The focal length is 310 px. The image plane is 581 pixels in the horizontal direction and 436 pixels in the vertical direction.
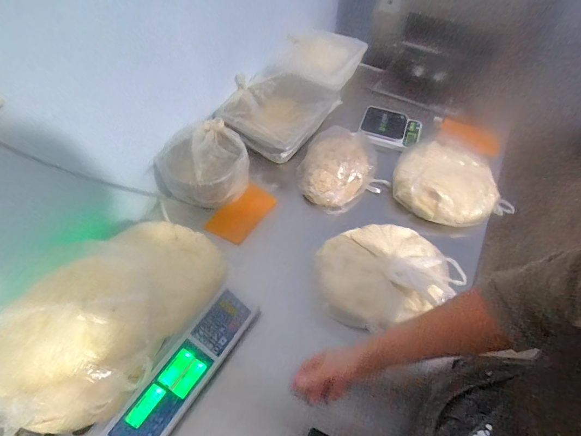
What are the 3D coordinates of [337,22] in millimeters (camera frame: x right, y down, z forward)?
(213, -897, 1424)

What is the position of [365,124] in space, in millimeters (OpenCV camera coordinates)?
(257, -318, 1058)

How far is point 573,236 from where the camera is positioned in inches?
34.74

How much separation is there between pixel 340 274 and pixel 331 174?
0.291 metres

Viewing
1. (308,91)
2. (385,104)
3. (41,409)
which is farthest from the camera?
(385,104)

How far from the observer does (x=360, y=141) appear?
0.924 metres

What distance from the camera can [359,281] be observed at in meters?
0.652

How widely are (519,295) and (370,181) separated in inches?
20.01

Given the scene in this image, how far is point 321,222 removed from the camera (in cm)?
81.9

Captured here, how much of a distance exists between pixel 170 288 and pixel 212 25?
1050mm

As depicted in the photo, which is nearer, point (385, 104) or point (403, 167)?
point (403, 167)

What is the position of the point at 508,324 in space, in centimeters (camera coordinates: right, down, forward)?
(29.2, 14.2, 41.5)

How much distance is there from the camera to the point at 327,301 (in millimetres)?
651

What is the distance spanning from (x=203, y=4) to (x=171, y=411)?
50.34 inches

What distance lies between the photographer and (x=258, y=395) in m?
0.664

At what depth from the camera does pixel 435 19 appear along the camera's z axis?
1.175 meters

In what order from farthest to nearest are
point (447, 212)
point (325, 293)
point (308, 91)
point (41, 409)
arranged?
point (308, 91) > point (447, 212) > point (325, 293) > point (41, 409)

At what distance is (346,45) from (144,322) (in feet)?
3.654

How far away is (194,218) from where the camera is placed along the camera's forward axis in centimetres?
83.6

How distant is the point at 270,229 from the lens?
0.802m

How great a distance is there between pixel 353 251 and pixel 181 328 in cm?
38.1

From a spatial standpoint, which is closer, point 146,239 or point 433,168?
point 146,239

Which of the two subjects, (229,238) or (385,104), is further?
(385,104)
